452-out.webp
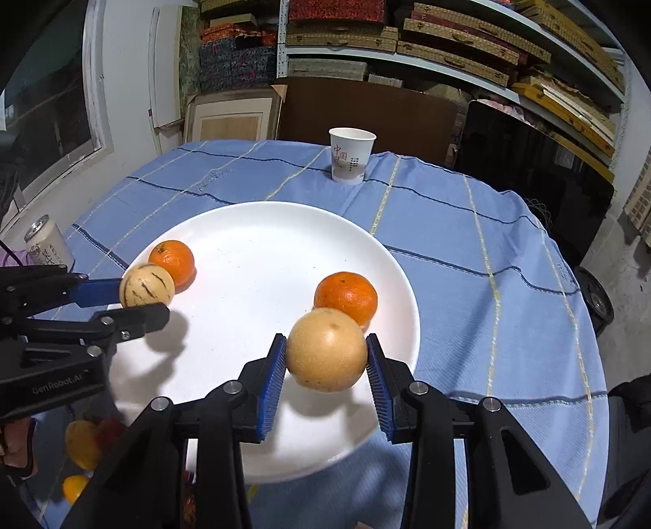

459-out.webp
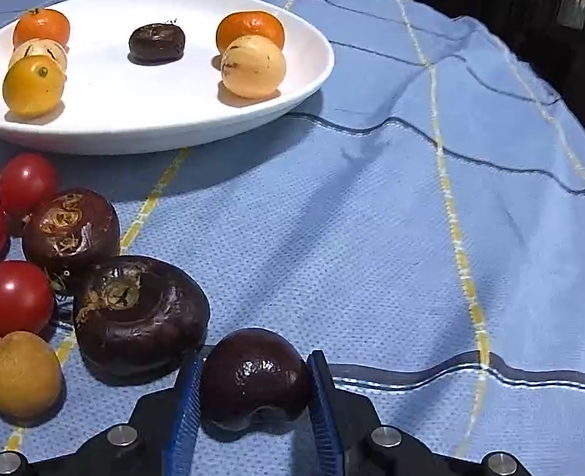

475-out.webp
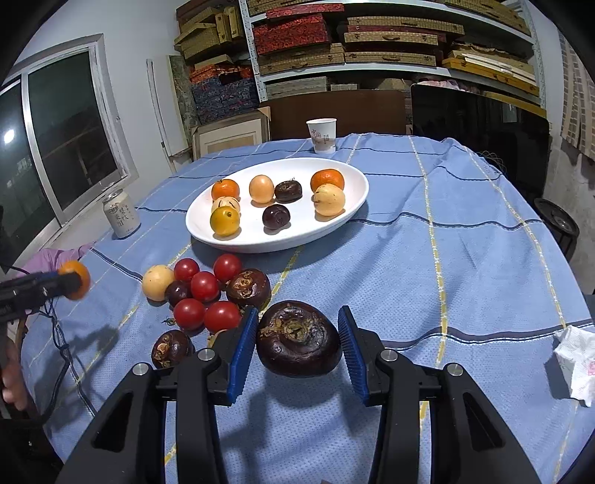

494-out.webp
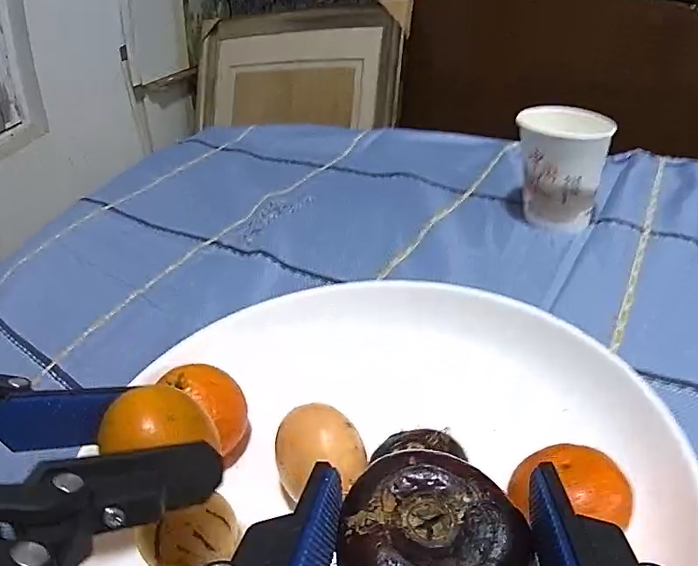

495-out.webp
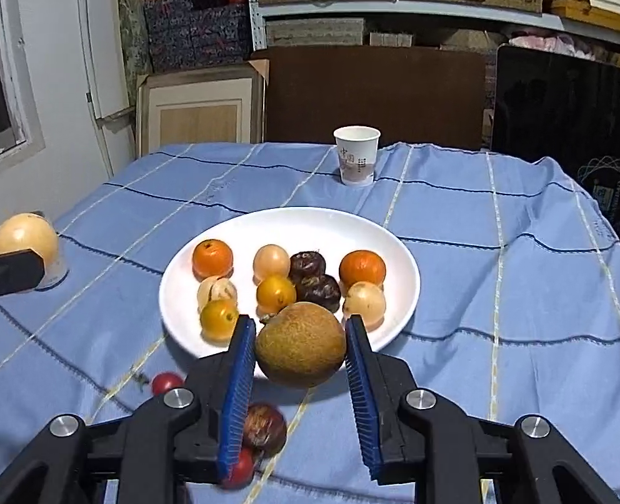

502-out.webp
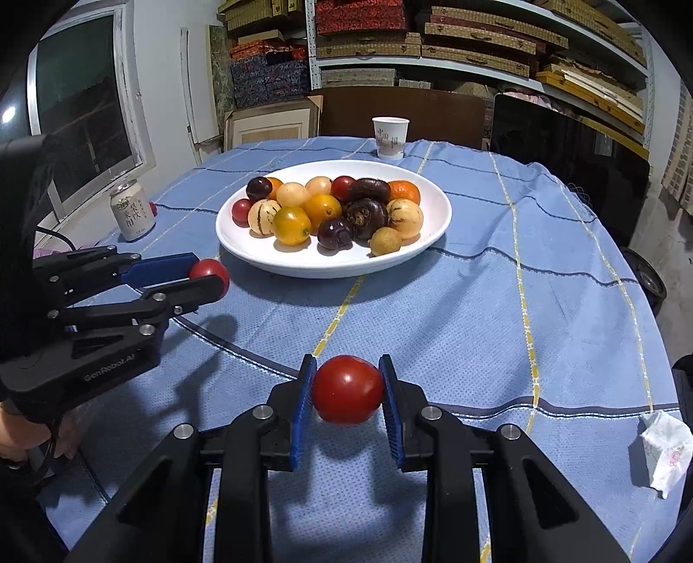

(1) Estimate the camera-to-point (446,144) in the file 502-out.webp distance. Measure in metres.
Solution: ~0.560 meters
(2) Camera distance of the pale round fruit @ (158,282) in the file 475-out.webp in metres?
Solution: ~0.210 meters
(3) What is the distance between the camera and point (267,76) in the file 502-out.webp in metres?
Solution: ~1.156 meters
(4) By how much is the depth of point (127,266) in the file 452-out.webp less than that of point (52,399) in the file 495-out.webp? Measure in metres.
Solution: 0.054 meters
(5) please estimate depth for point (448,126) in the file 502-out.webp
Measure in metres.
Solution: ~1.036 meters
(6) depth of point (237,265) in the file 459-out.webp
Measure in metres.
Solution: ~0.159 meters
